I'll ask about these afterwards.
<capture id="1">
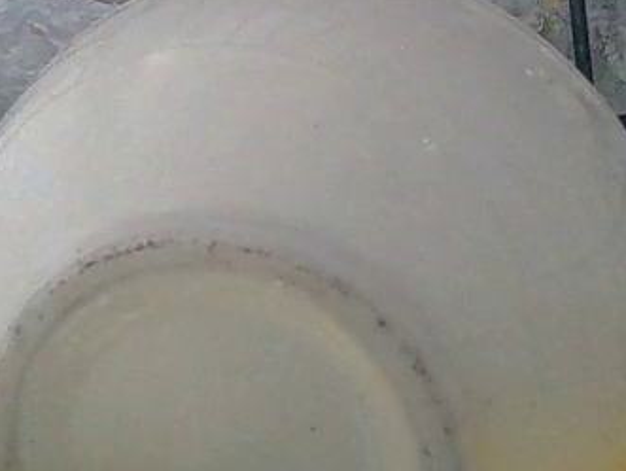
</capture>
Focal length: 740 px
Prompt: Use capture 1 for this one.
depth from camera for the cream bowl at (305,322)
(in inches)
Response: 2.8 inches

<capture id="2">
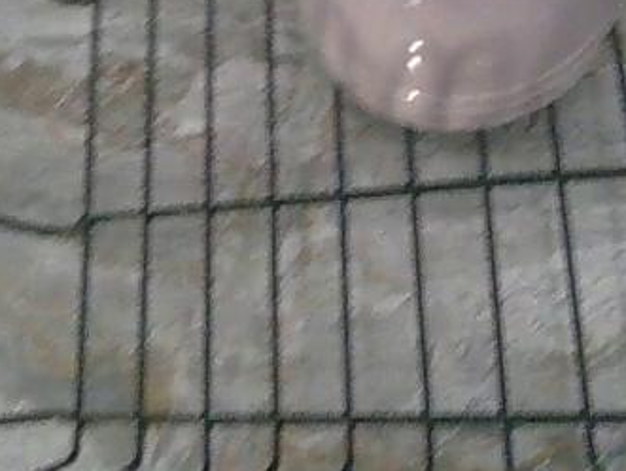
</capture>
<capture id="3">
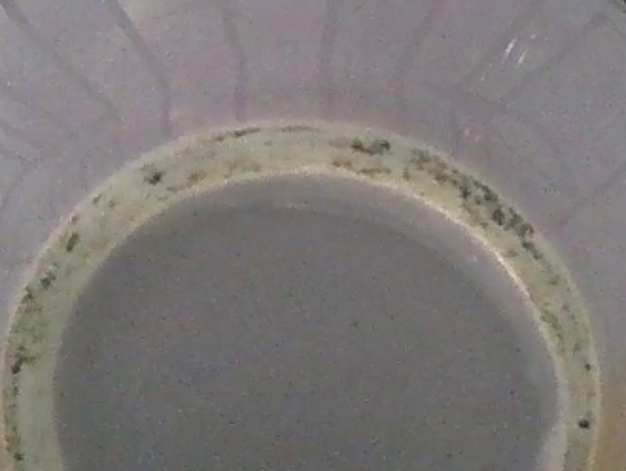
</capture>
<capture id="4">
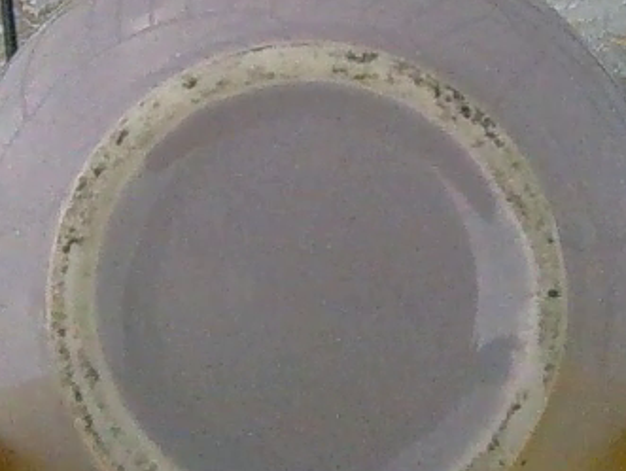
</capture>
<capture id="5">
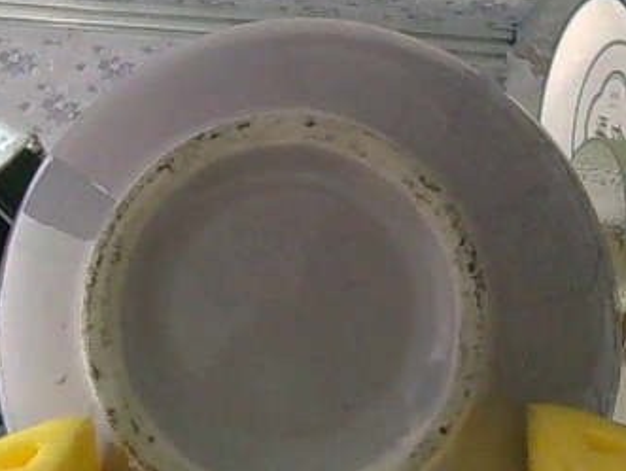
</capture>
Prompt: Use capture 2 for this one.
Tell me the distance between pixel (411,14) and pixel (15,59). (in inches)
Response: 8.2 inches

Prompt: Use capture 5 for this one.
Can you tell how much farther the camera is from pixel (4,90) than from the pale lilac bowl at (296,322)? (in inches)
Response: 32.4 inches

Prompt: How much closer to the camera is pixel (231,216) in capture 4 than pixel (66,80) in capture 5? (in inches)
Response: 33.4 inches

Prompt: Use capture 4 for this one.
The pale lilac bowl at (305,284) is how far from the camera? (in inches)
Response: 2.8 inches

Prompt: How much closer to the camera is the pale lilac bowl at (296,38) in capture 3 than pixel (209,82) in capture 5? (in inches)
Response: 1.2 inches

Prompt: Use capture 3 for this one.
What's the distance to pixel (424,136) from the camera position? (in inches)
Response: 2.4 inches

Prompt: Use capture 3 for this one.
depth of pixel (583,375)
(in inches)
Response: 2.6 inches

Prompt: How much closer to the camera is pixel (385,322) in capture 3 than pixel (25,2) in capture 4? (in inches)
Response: 5.6 inches

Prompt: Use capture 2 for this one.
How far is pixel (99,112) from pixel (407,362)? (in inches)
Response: 6.7 inches

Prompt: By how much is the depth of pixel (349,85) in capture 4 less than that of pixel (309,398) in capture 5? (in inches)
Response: 1.0 inches

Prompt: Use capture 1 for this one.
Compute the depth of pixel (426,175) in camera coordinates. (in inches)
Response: 2.8 inches

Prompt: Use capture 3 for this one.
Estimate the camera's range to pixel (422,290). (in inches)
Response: 2.5 inches

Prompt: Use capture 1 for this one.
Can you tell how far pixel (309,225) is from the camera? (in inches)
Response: 2.8 inches

